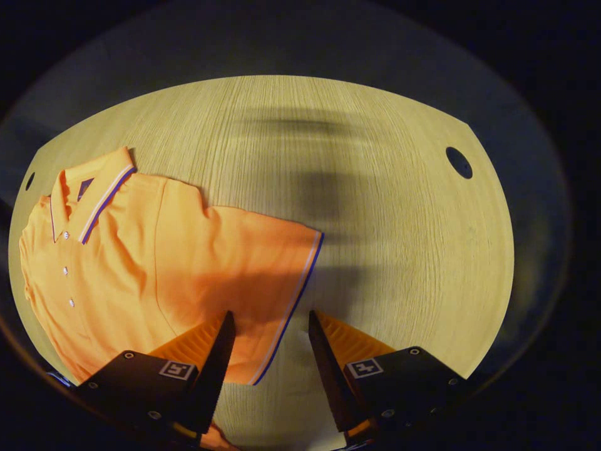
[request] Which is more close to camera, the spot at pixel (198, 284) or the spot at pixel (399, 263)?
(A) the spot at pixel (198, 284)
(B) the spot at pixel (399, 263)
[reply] A
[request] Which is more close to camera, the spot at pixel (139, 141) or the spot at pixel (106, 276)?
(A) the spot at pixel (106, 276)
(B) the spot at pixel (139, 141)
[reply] A
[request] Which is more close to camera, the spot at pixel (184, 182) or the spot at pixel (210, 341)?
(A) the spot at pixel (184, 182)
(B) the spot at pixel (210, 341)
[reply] B
